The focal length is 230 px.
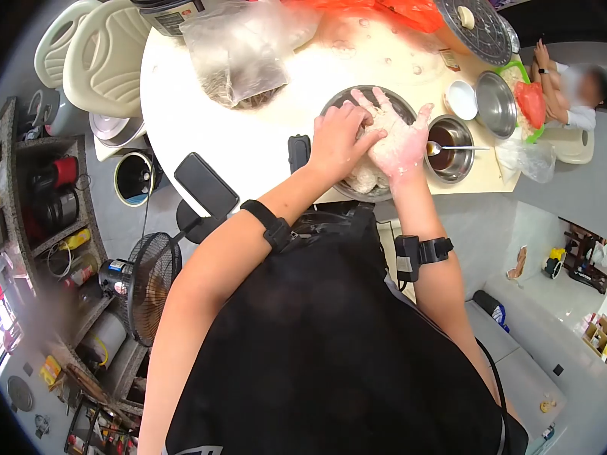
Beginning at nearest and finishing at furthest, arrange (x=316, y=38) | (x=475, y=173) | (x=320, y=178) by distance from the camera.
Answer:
1. (x=320, y=178)
2. (x=316, y=38)
3. (x=475, y=173)

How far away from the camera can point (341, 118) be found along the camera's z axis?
1.094 ft

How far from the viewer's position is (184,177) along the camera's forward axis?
18.81 inches

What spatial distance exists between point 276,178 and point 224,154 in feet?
0.435

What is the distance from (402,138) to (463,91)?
352 millimetres

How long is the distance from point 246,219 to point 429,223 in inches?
10.41

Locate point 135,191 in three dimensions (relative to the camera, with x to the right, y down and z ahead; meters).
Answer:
(-0.895, -0.198, 0.991)

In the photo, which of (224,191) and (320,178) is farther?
(224,191)

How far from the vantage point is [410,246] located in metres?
0.305

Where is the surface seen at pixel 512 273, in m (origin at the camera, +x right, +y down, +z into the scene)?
(2.102, 0.459, 1.602)

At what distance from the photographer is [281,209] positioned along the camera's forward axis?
30.1cm

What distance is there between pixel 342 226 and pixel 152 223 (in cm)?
120.8

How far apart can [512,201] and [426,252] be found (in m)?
1.986

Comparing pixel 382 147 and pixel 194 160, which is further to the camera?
pixel 194 160

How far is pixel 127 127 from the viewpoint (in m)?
0.699

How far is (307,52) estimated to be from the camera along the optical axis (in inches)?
17.07

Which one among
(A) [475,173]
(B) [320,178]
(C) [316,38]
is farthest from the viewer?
(A) [475,173]

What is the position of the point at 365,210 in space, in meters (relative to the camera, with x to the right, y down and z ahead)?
(0.125, -0.036, 0.456)

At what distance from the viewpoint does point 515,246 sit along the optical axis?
5.104 ft

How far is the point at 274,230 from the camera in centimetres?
29.0

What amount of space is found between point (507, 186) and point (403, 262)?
2.202 feet

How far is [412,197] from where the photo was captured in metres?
0.330
